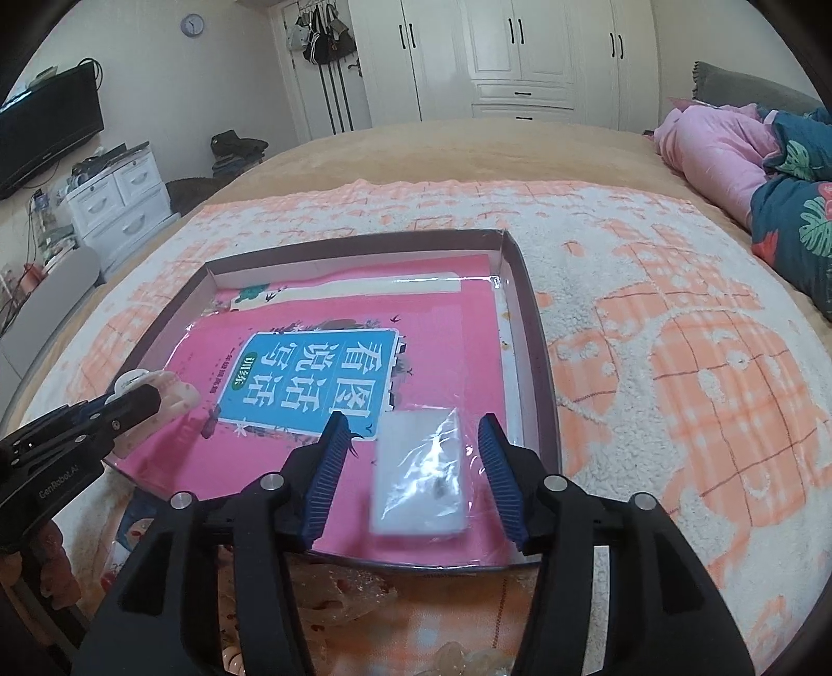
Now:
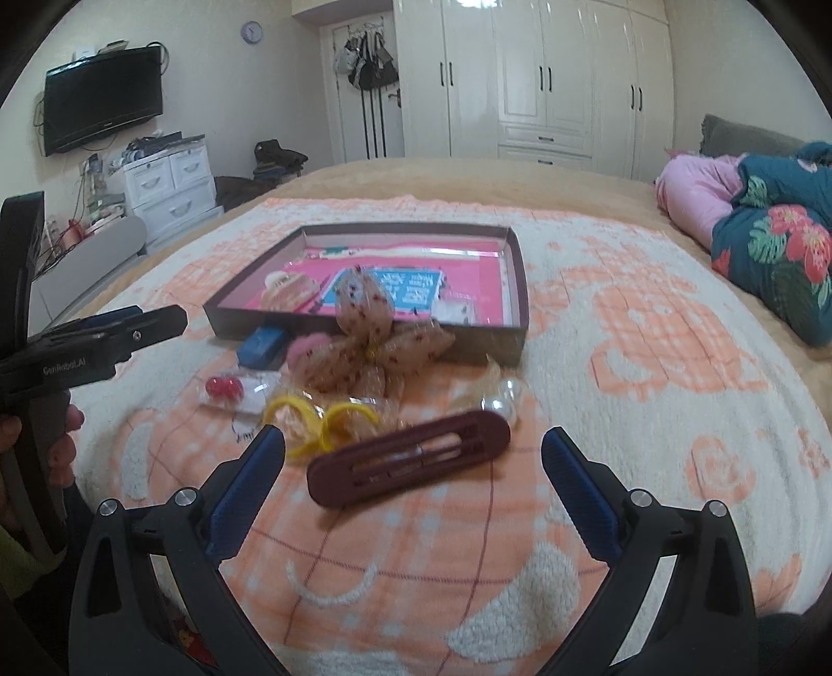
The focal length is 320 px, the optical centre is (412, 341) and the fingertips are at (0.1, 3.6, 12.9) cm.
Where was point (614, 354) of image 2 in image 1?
[691, 504]
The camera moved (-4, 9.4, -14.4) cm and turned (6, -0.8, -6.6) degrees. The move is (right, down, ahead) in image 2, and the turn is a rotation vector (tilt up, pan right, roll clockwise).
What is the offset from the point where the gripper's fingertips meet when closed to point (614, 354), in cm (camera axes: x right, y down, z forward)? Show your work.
Match in image 1: (691, 504)
Lens distortion: too large to triangulate
Depth by eye ≈ 23.1 cm
Right of the camera ≈ 17.1 cm
Down from the camera ≈ 1.1 cm
From the fingertips = (right, down, depth) - fingertips = (17.1, 1.1, 23.1) - (0.1, 3.6, 12.9) = (17.0, -2.5, 10.2) cm
Would closing now pinch that exact spot? no
